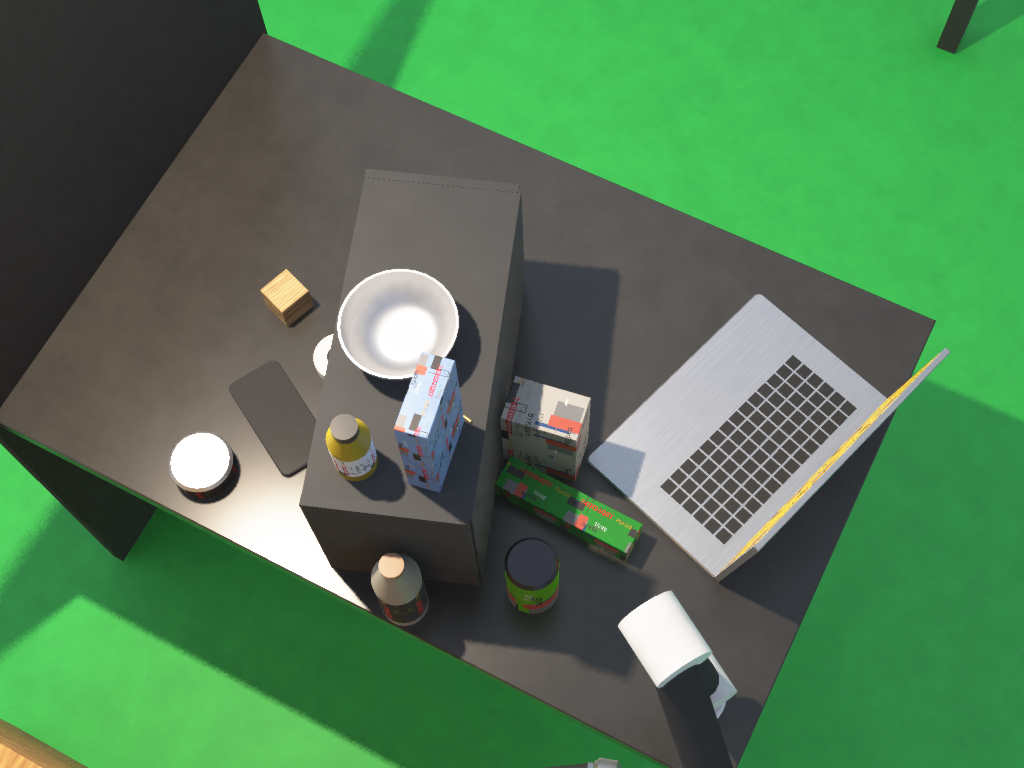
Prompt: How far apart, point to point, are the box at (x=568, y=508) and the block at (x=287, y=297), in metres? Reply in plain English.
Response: Close to 0.48 meters.

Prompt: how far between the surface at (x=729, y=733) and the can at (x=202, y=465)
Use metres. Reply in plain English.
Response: I'd say 0.75 meters.

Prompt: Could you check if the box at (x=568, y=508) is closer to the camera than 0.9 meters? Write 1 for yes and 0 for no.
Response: 0

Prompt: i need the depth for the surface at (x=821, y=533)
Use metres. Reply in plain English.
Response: The surface at (x=821, y=533) sits about 1.84 meters away.

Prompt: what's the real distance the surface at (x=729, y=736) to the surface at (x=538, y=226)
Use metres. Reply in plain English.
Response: Roughly 0.75 meters in a straight line.

